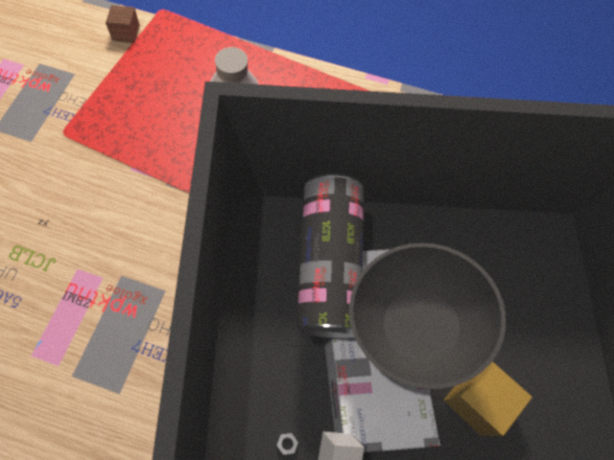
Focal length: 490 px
- Report the depth value at the spot at pixel column 462, row 204.
- It's 53.8 centimetres away.
- How far off is the can at column 329, row 254 from the bowl at column 427, row 315?
- My estimate is 9.5 centimetres.
- Tell me how far into the scene the can at column 329, row 254 sits, measured from the camera.
- Roughly 39.3 centimetres.
